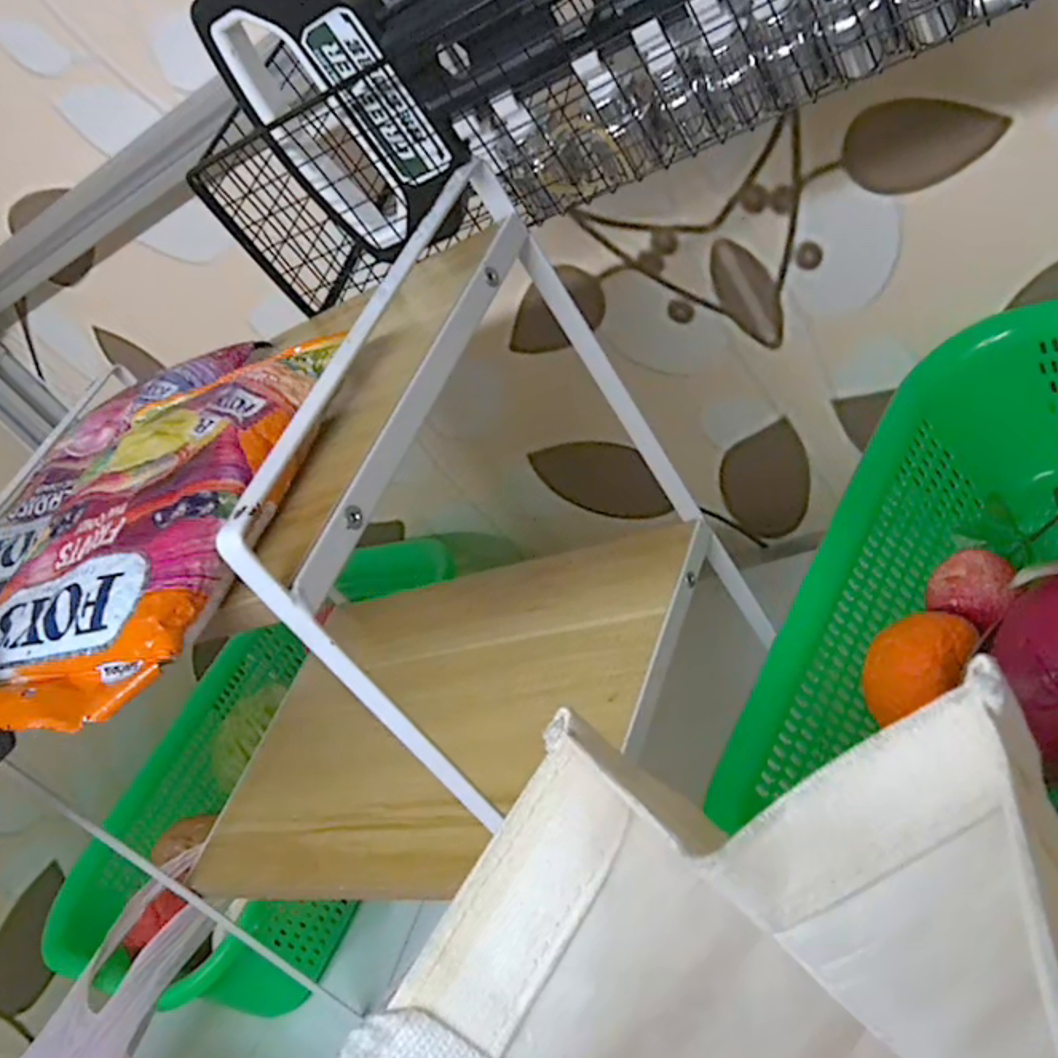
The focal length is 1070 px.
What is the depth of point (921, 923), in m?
0.234
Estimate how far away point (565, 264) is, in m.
0.675
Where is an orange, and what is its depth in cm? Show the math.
Location: (923, 648)
Opposite edges: (864, 691), (972, 627)
Span in the image = sqrt((972 - 864)^2 + (691 - 627)^2) = 126 px
True span: about 6.1 cm
Depth = focal length * true span / span in the image = 1070 * 6.1 / 126 = 51.8 cm
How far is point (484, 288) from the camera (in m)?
0.427
